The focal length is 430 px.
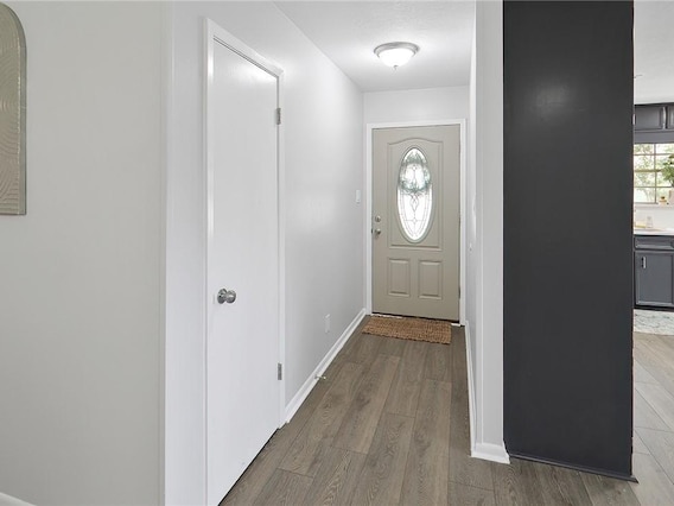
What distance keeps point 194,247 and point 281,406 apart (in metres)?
1.25

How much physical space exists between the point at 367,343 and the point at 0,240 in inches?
112

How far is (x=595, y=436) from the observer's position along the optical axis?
80.6 inches

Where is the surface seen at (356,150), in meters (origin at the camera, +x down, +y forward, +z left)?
(-1.06, 4.42, -0.20)

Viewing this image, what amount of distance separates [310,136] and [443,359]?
205 centimetres

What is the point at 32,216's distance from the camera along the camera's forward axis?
5.44ft

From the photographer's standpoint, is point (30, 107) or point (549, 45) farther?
point (549, 45)

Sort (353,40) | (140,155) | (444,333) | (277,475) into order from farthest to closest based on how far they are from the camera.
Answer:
1. (444,333)
2. (353,40)
3. (277,475)
4. (140,155)

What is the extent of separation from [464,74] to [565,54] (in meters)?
2.03

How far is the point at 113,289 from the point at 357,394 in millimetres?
1821

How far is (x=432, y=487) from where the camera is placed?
76.0 inches

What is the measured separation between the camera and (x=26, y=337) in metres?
1.70

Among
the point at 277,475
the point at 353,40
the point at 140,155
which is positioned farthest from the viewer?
the point at 353,40

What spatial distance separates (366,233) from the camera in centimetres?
478

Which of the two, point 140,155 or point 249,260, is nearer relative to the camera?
point 140,155

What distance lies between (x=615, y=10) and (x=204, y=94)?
185cm

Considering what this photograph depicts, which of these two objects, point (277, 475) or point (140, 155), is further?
point (277, 475)

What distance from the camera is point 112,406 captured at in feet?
5.12

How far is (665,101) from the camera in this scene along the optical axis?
4.98 meters

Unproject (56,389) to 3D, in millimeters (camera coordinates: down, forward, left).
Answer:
(529, 1655, 1092)

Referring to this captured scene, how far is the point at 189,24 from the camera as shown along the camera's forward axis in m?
1.55

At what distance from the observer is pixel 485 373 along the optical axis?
85.2 inches

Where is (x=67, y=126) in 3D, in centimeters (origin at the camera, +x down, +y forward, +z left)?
(-47, 157, 100)
